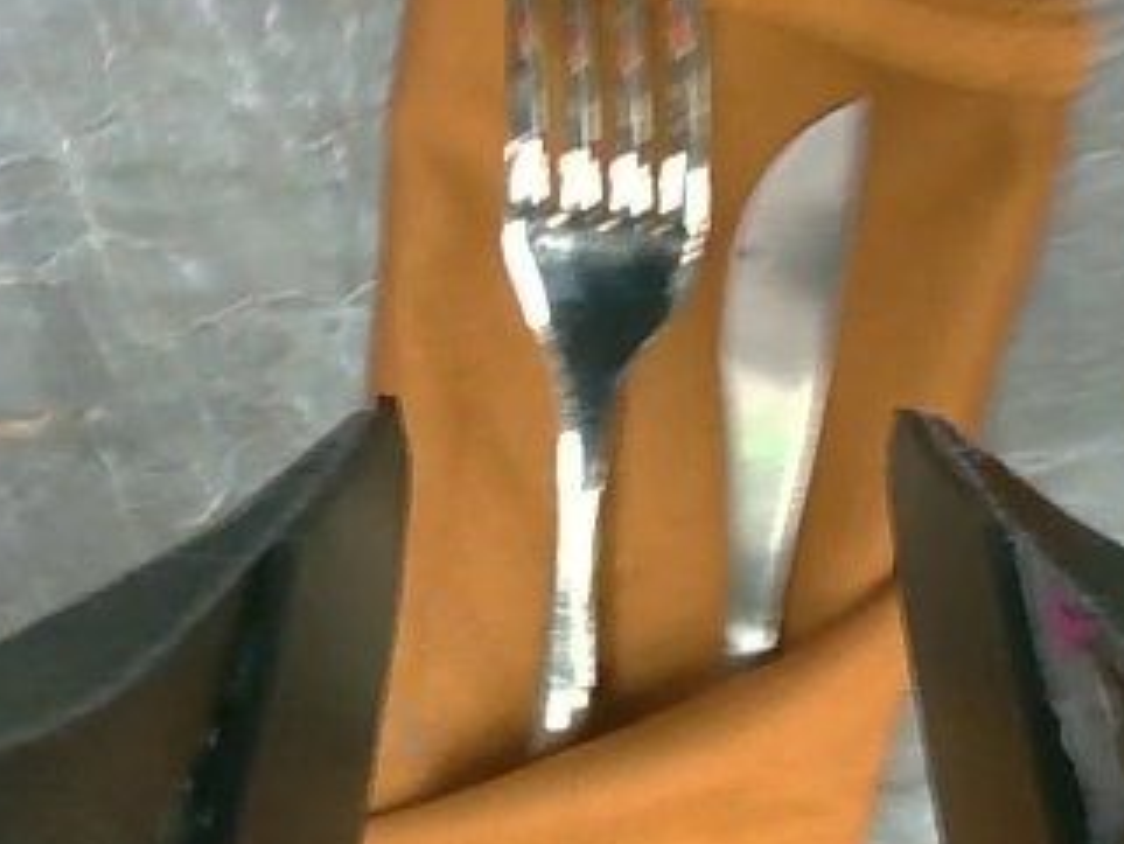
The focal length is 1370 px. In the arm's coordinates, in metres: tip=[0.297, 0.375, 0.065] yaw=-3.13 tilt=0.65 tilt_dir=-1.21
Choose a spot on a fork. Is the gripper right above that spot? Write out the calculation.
Fork: pixel (607, 218)
Spot straight below the gripper: (717, 346)
Offset right in the image ≈ -0.013 m
Offset up in the image ≈ 0.018 m
Image right, in the arm's axes = (cos(yaw), sin(yaw)) = (cos(-3.13), sin(-3.13)) = (-1.000, -0.012)
Image up, in the arm's axes = (-sin(yaw), cos(yaw)) = (0.012, -1.000)
Move = offset right * image right + offset up * image up = -0.013 * (-1.000, -0.012) + 0.018 * (0.012, -1.000) = (0.013, -0.018) m
Target = tip + move = (0.297, 0.375) + (0.013, -0.018) = (0.310, 0.357) m
Length of the move = sqrt(0.013^2 + (-0.018)^2) = 0.022 m
Lined up (within 0.02 m)? 0.022 >= 0.02, so no
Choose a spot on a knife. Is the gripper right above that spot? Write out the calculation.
Knife: pixel (793, 236)
Spot straight below the gripper: (717, 346)
Offset right in the image ≈ 0.010 m
Offset up in the image ≈ 0.016 m
Image right, in the arm's axes = (cos(yaw), sin(yaw)) = (cos(-3.13), sin(-3.13)) = (-1.000, -0.012)
Image up, in the arm's axes = (-sin(yaw), cos(yaw)) = (0.012, -1.000)
Move = offset right * image right + offset up * image up = 0.010 * (-1.000, -0.012) + 0.016 * (0.012, -1.000) = (-0.010, -0.016) m
Target = tip + move = (0.297, 0.375) + (-0.010, -0.016) = (0.287, 0.359) m
Length of the move = sqrt((-0.010)^2 + (-0.016)^2) = 0.019 m
Lined up (within 0.02 m)? 0.019 < 0.02, so yes
